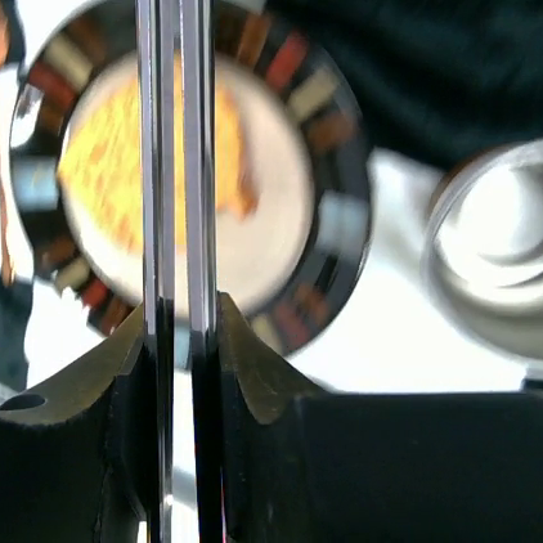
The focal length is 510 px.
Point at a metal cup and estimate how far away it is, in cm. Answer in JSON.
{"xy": [520, 237], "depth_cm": 23.7}
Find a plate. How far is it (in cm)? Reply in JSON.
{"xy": [288, 263], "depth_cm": 27.6}
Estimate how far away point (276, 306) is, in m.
0.29
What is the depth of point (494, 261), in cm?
24.3
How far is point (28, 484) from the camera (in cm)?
5.0
